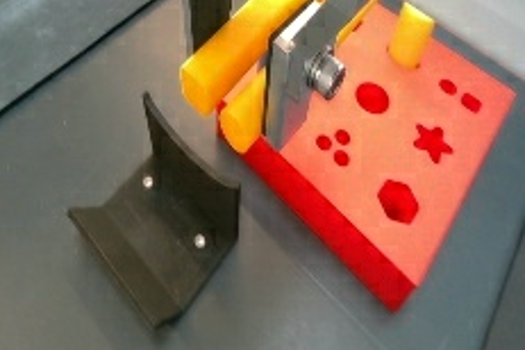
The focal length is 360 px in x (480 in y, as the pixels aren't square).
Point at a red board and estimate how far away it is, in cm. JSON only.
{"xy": [380, 171], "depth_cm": 32.9}
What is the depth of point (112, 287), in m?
0.33
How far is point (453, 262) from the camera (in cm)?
34.2
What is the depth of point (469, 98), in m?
0.38
